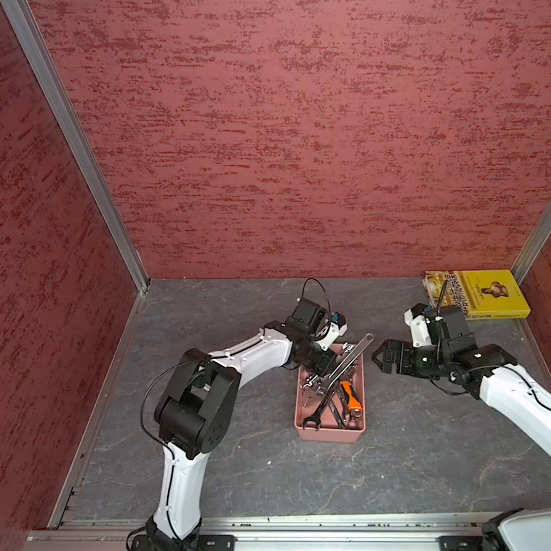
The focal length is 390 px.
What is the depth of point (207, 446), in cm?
54.6
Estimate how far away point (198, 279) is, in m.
1.262
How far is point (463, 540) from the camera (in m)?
0.769
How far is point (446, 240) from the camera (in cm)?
115.2
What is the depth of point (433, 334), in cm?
67.4
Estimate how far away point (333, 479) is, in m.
0.853
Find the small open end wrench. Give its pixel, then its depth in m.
(265, 419), 0.946 m
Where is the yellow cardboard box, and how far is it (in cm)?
(486, 296), 115.8 cm
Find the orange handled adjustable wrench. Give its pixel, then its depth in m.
(354, 402), 0.893 m
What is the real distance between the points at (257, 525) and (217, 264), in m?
0.754
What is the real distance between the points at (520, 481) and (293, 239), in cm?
84.0
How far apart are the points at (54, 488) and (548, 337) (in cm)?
130.7
